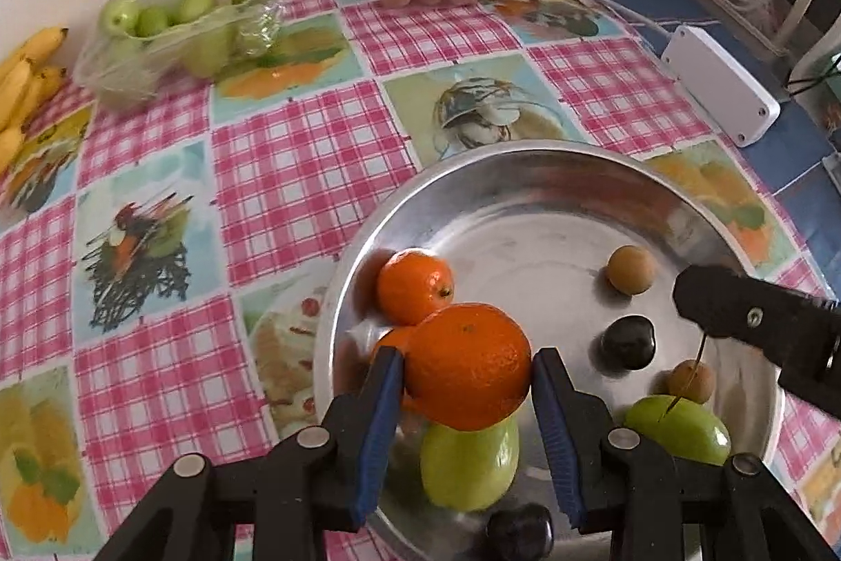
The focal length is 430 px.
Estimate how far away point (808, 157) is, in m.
0.32
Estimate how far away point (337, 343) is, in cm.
16.9
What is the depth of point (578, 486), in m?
0.07
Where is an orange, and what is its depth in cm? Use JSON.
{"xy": [468, 362], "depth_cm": 11.3}
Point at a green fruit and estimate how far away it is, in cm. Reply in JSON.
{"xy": [468, 471], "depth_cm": 14.6}
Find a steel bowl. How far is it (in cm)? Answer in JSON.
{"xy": [526, 222], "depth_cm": 24.0}
